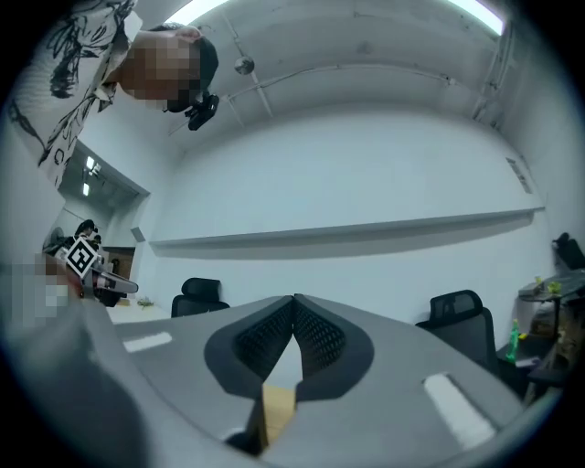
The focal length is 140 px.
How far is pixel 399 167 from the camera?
80.3cm

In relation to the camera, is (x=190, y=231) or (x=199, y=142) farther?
(x=199, y=142)

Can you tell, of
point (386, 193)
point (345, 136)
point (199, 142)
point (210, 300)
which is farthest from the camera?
point (199, 142)

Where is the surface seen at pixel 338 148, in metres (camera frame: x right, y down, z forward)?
(0.371, -0.654, 0.997)

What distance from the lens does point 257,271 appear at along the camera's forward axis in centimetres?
93.8

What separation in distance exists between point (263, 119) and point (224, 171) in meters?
0.934

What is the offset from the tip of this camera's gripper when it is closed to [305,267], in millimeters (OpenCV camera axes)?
(90, 193, 764)

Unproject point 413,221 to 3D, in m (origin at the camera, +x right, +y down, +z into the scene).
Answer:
(0.734, -0.046, 0.683)

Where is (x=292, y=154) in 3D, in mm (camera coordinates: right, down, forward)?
(-7, -630, 1089)

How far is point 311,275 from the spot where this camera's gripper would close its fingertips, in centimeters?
78.4

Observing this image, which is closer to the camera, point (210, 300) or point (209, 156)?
point (210, 300)

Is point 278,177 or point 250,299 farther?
point 278,177

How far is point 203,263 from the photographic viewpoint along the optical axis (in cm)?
107.9

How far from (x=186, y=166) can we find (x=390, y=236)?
2524 mm

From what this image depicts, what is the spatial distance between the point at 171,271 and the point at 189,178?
111.9cm

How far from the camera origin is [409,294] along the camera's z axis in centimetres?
64.1

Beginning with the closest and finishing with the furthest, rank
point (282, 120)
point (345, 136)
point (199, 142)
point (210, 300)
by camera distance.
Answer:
point (210, 300), point (345, 136), point (282, 120), point (199, 142)

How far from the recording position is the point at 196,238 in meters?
1.030

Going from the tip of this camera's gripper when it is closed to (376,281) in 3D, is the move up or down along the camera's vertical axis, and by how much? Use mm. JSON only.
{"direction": "down", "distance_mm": 260}

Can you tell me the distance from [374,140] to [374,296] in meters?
1.194

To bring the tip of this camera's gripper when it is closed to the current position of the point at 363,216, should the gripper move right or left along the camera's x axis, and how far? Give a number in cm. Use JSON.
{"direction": "right", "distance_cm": 41.5}

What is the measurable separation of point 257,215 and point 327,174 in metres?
0.574

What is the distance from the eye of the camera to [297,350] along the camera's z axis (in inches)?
26.79

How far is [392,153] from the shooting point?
2.829 ft

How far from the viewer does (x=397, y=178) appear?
77.9cm

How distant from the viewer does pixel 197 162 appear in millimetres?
1532

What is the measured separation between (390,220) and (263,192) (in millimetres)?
868
